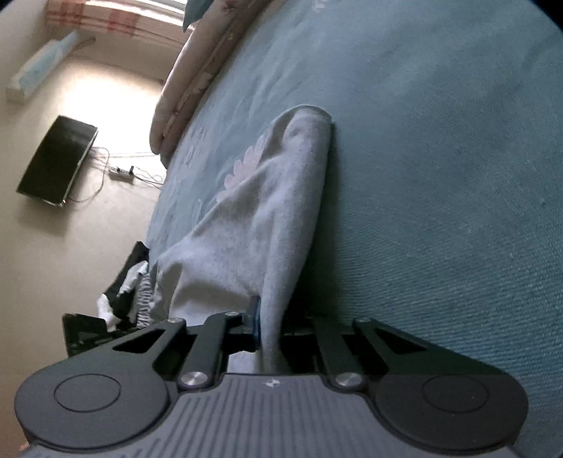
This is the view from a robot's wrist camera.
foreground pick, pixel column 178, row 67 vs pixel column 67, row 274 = pixel column 178, row 67
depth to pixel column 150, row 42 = 170.8 cm
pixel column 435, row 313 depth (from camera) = 7.8 cm
